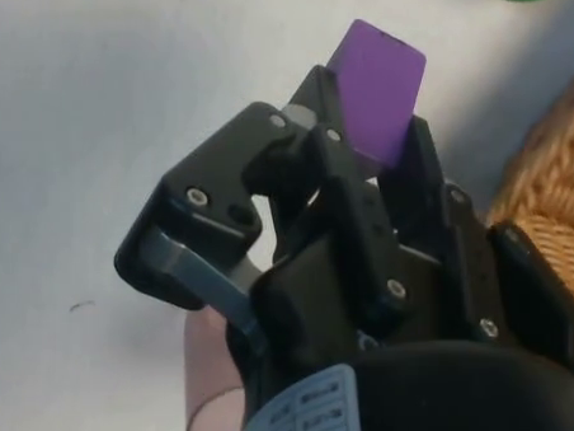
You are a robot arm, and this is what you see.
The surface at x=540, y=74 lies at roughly 16.0 inches from the camera.
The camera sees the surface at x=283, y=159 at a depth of 7.3 inches.
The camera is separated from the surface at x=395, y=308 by 5.6 inches.
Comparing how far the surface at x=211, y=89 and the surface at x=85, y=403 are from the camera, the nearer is the surface at x=211, y=89.
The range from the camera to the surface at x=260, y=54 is 14.9 inches.
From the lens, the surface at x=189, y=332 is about 16.8 inches away.
